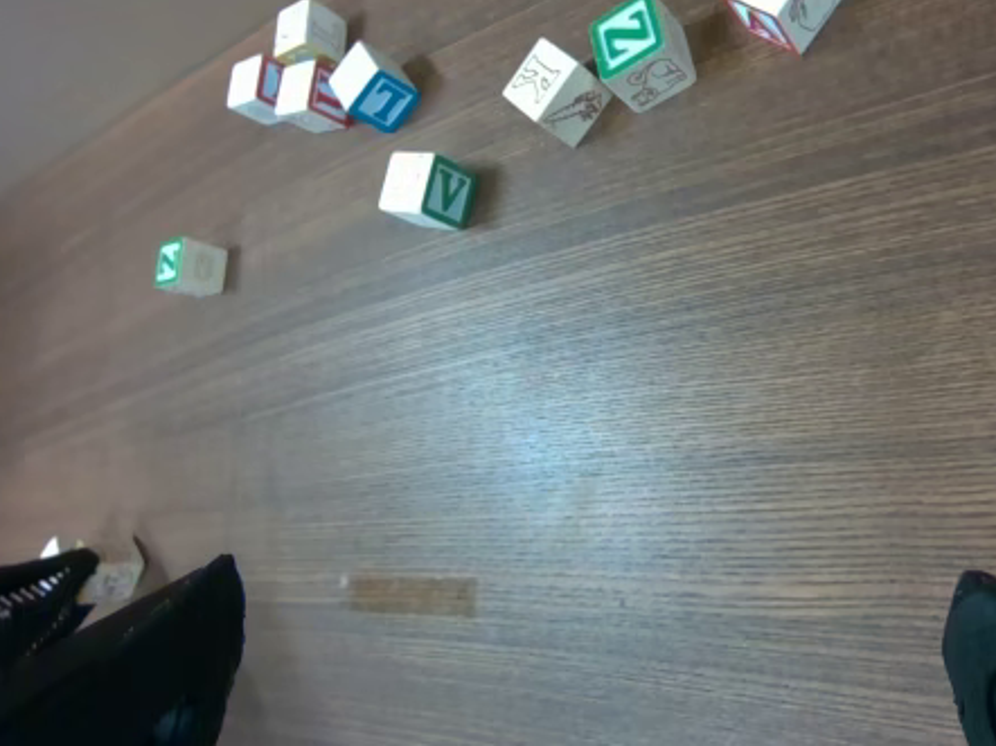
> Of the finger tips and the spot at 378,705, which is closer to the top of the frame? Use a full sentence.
The finger tips are closer to the top edge than the spot at 378,705.
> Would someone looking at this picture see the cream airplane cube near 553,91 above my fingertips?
Yes.
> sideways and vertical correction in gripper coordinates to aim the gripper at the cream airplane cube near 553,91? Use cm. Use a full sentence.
Move the gripper 1.9 cm to the left and 3.9 cm up.
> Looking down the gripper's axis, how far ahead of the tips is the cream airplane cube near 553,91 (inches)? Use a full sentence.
The gripper's remaining advance to be level with the cream airplane cube near 553,91 is 9.8 in.
